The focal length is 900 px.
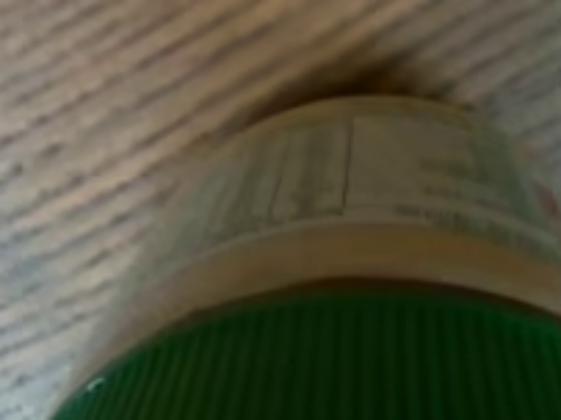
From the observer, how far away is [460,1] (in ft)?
0.397

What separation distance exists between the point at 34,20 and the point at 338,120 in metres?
0.041

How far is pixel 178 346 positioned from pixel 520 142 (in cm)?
7.5

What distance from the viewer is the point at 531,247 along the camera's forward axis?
0.275 feet

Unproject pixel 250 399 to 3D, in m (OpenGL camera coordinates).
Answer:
(-0.002, -0.013, -0.060)

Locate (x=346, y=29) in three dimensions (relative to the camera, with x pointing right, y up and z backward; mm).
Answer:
(9, 24, -122)

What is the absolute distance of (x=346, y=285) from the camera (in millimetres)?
71

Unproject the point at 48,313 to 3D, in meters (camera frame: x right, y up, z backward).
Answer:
(-0.034, -0.016, -0.136)

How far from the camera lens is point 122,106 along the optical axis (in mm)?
125

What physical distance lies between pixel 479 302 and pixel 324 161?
0.033 metres

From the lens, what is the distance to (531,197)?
0.102 m

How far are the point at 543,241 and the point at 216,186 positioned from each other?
37 millimetres

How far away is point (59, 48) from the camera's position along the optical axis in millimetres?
121

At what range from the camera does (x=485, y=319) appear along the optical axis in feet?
0.221

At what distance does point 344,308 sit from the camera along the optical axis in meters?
0.068

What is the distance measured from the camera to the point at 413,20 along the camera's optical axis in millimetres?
122

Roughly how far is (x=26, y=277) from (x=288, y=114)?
0.046m

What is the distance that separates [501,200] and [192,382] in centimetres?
4.4
